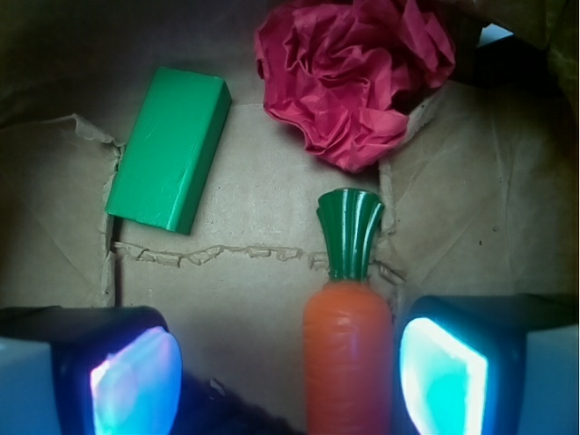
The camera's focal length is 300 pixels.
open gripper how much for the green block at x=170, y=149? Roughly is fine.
3 centimetres

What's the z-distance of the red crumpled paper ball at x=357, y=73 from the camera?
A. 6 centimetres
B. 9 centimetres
B.

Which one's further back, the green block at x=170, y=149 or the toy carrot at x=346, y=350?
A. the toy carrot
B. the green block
B.

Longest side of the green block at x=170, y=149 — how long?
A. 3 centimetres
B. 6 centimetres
B.

